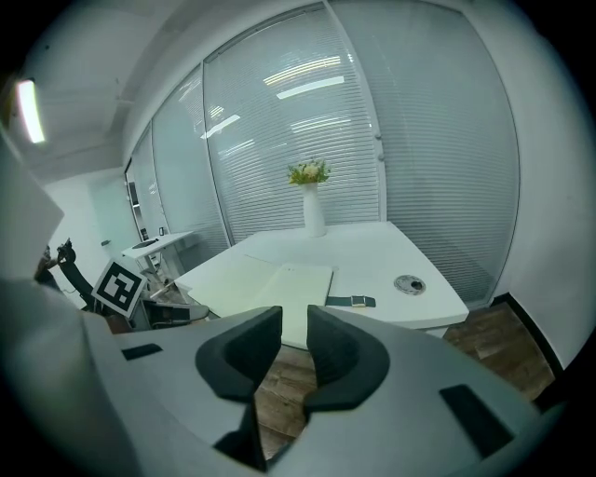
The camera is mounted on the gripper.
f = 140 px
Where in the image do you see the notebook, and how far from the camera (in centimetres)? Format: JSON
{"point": [279, 293], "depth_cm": 27.0}
